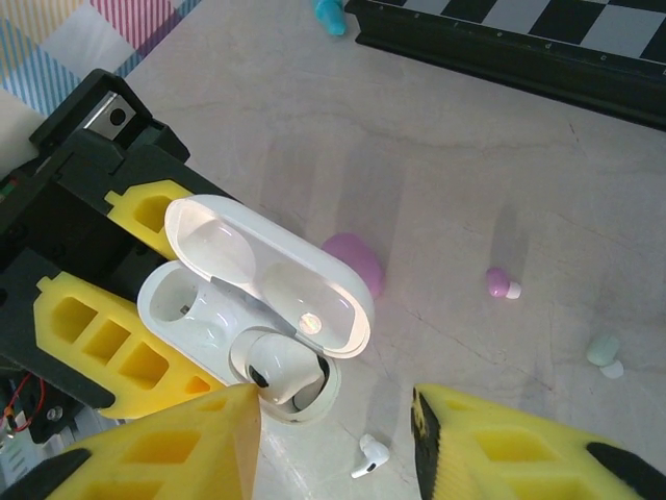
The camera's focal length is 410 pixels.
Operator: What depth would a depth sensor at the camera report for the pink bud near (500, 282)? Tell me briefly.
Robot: Looks like 0.289 m.
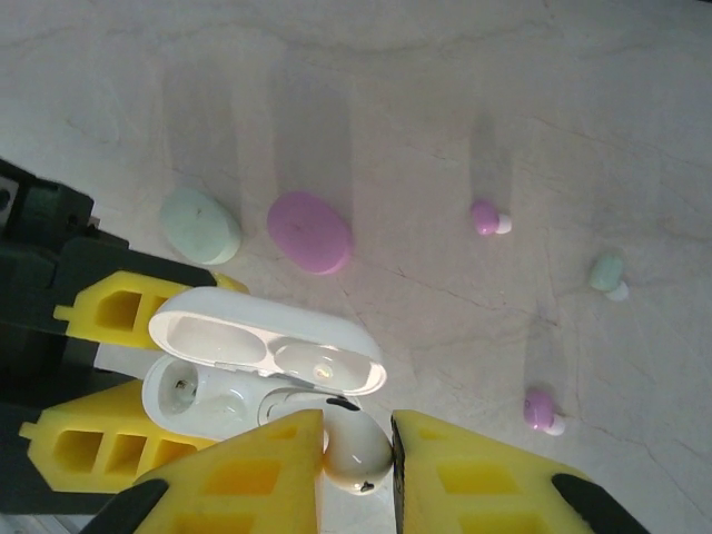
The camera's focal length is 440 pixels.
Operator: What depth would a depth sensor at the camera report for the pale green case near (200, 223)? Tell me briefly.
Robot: Looks like 0.293 m.
